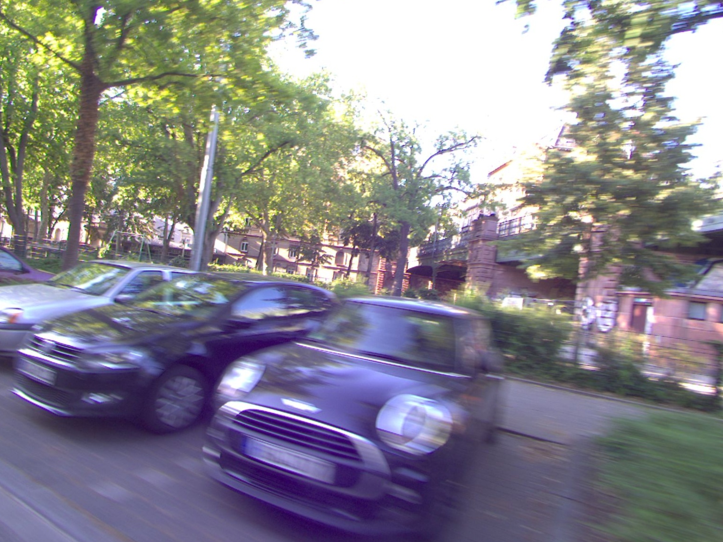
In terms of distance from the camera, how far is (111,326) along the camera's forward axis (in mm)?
3995

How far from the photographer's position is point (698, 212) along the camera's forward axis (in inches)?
344

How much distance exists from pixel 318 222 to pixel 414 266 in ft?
63.7

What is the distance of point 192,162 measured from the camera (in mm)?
16959

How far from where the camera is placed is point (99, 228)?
70625 mm

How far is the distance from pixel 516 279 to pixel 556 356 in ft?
83.0

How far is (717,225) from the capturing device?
16.9 metres

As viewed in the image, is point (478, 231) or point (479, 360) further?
point (478, 231)

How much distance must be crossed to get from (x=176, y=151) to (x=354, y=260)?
4751 centimetres

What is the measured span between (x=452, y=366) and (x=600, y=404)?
575cm

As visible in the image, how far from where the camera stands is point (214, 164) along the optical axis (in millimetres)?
18278

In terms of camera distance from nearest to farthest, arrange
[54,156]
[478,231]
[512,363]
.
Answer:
[512,363] < [54,156] < [478,231]

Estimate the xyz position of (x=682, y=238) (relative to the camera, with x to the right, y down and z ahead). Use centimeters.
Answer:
(690, -66, 1015)

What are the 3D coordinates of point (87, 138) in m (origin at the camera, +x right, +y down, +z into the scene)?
(-5.11, -2.37, 8.66)

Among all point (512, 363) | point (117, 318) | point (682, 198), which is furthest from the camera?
point (512, 363)

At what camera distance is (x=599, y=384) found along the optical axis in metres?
9.55

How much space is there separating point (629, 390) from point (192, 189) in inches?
676

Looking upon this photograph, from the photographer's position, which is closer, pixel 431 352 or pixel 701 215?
pixel 431 352

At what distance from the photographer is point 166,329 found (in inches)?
160

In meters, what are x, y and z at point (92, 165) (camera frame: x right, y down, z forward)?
(-5.14, -1.95, 8.89)

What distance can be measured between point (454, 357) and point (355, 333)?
60.6 inches

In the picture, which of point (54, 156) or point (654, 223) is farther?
point (54, 156)

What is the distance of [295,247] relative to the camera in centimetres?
5594
